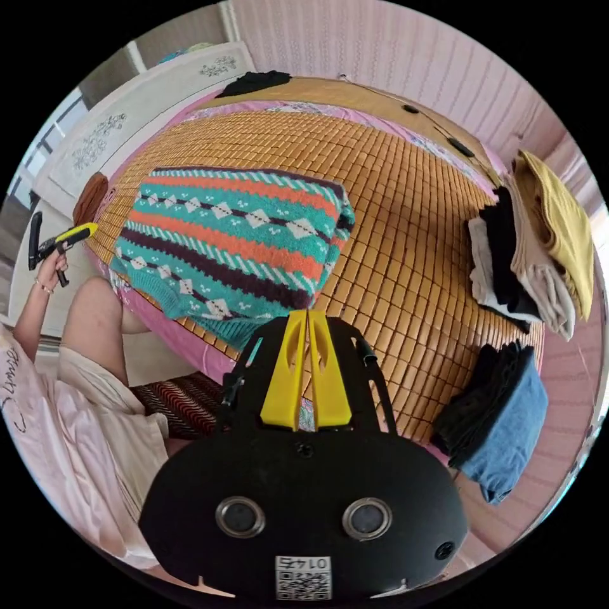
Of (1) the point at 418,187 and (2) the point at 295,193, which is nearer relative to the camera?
(2) the point at 295,193

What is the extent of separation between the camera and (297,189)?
29.8 cm

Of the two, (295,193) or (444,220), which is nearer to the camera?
(295,193)

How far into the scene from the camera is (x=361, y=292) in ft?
1.187

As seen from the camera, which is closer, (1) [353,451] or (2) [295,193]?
(1) [353,451]

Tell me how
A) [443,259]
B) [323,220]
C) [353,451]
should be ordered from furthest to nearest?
[443,259]
[323,220]
[353,451]

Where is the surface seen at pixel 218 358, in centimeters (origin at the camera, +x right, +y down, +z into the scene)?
(-17.9, 9.8, 33.9)

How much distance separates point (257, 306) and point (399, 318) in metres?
0.296

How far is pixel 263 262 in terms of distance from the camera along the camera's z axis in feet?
1.009

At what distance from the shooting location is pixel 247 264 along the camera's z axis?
0.316 meters

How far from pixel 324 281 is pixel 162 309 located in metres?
0.377

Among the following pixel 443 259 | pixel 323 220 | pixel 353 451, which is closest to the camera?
pixel 353 451

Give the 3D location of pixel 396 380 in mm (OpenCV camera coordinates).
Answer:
(197, 149, 332)

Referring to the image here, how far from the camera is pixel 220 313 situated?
317 mm

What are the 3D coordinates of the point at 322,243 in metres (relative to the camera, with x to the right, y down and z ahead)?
(0.032, -0.116, 0.291)

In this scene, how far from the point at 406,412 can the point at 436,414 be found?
0.314ft

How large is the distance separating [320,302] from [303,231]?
0.143m

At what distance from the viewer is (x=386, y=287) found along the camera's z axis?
0.363 metres

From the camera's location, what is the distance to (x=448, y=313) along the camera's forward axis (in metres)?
0.350

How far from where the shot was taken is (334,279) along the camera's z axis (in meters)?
0.368

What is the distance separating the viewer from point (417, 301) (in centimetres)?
35.7

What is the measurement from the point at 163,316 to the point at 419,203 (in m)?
0.757

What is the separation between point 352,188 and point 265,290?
0.375m
